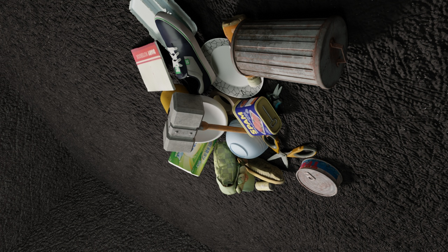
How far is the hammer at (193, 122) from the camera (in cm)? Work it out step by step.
Edge pixels: (162, 132), (250, 131)
True size parallel to the image plane ≈ 25.7 cm
Size in pixels = √((250 − 162)² + (132 − 131)²) = 88 px
Focal length ≈ 320 px
Distance from the camera = focal length × true size / size in pixels = 320 × 25.7 / 88 = 93.5 cm
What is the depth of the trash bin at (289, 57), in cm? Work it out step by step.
Edge pixels: (230, 53), (347, 53)
True size parallel to the image plane ≈ 22.9 cm
Size in pixels = 347 − 230 = 117 px
Distance from the camera = focal length × true size / size in pixels = 320 × 22.9 / 117 = 62.6 cm
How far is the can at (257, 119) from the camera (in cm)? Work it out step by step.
Edge pixels: (245, 99), (269, 135)
True size parallel to the image plane ≈ 12.1 cm
Size in pixels = √((269 − 245)² + (135 − 99)²) = 43 px
Distance from the camera = focal length × true size / size in pixels = 320 × 12.1 / 43 = 90.0 cm
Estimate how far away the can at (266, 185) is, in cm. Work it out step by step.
Edge pixels: (254, 186), (275, 186)
True size parallel to the image plane ≈ 7.9 cm
Size in pixels = 275 − 254 = 21 px
Distance from the camera = focal length × true size / size in pixels = 320 × 7.9 / 21 = 120.4 cm
